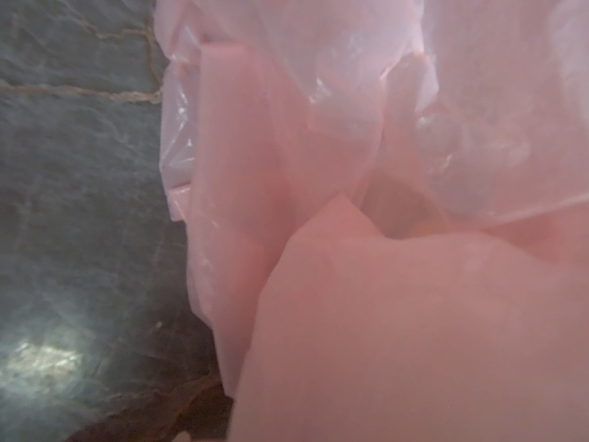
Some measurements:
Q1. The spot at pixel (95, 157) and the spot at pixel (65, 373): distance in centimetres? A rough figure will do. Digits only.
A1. 6

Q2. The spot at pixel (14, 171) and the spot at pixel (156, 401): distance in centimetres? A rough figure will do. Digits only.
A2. 8

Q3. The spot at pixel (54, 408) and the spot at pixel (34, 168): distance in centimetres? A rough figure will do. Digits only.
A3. 6

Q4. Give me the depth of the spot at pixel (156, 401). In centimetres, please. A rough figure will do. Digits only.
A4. 9

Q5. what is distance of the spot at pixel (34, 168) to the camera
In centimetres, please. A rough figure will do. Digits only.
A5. 8

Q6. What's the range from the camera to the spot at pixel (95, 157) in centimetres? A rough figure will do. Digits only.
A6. 9

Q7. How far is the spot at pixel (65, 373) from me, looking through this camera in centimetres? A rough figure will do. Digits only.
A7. 8

